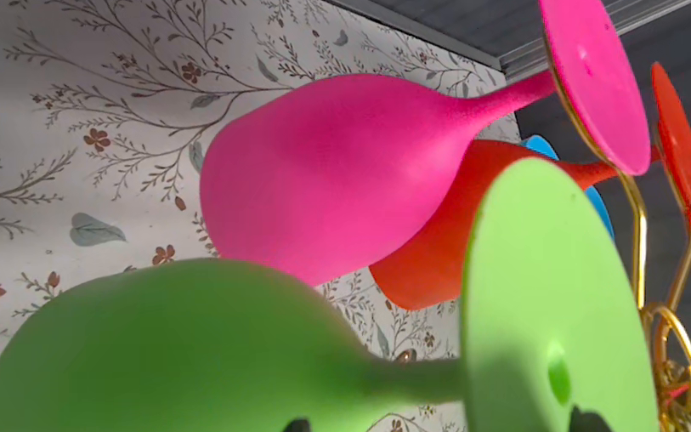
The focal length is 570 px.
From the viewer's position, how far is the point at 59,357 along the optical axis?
17.1cm

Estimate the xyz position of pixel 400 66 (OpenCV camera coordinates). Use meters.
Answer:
(0.065, -0.164, 0.653)

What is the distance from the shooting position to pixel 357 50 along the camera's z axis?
0.598m

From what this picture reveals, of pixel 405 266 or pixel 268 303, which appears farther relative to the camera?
pixel 405 266

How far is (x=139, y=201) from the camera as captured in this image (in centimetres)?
39.6

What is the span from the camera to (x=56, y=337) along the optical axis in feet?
0.576

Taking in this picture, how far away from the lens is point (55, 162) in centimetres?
36.4

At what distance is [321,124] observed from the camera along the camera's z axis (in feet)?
0.717

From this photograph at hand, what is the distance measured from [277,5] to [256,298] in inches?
16.69

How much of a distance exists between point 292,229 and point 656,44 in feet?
2.521

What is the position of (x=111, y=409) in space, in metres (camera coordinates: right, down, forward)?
(-0.053, 0.041, 0.155)

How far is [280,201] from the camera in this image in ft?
0.753

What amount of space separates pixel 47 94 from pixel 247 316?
279 mm

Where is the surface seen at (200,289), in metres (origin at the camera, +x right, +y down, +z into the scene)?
(-0.036, 0.016, 0.162)

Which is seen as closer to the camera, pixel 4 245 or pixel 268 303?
pixel 268 303

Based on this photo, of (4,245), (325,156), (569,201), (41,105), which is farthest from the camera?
(41,105)

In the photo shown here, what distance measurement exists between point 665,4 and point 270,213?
0.775 meters

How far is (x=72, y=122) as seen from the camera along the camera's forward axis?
37.5cm

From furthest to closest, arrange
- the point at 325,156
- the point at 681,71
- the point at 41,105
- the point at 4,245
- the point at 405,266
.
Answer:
1. the point at 681,71
2. the point at 41,105
3. the point at 4,245
4. the point at 405,266
5. the point at 325,156

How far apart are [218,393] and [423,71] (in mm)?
597

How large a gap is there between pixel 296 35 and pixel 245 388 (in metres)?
0.439

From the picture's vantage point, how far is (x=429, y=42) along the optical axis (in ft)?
2.360

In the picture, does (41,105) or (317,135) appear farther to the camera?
(41,105)
